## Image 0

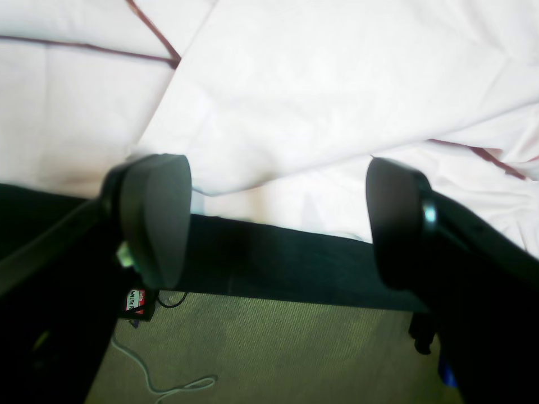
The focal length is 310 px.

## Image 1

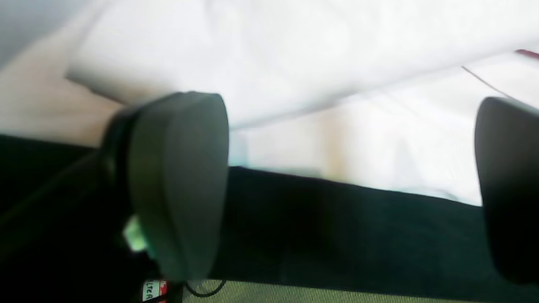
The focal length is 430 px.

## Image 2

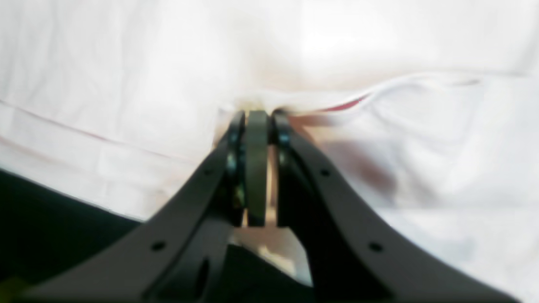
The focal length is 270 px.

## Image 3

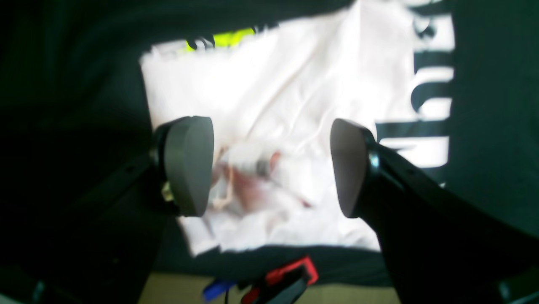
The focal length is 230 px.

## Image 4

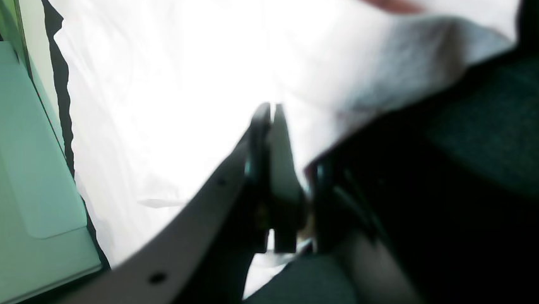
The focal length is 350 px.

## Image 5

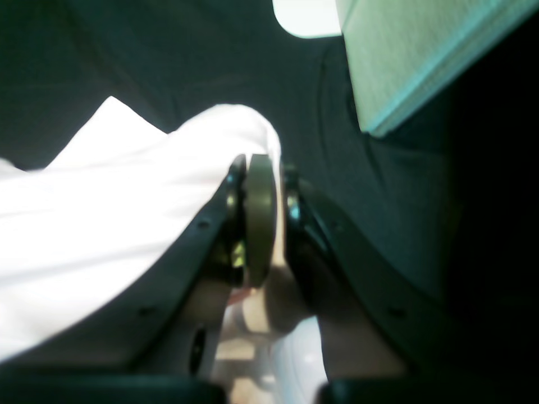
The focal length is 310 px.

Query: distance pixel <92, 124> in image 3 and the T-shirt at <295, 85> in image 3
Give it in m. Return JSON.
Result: {"value_m": 0.225}
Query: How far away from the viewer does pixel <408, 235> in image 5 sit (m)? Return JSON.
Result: {"value_m": 0.268}
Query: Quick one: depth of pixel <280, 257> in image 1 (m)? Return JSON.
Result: {"value_m": 0.218}
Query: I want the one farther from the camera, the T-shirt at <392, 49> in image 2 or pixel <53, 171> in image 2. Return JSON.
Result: {"value": "pixel <53, 171> in image 2"}
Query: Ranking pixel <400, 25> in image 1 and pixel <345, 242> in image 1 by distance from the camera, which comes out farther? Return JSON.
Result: {"value": "pixel <345, 242> in image 1"}
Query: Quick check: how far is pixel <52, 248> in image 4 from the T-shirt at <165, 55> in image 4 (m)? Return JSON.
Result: {"value_m": 0.611}
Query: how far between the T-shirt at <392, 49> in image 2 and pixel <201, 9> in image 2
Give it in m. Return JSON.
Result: {"value_m": 0.144}
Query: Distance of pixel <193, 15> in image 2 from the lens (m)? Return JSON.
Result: {"value_m": 0.210}
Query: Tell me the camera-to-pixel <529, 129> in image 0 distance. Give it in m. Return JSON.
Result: {"value_m": 0.208}
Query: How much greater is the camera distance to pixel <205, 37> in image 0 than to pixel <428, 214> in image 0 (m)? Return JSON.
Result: {"value_m": 0.097}
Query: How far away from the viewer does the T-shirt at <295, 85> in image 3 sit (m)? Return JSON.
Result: {"value_m": 0.226}
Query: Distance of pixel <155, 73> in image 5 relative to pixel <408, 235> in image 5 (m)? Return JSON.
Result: {"value_m": 0.276}
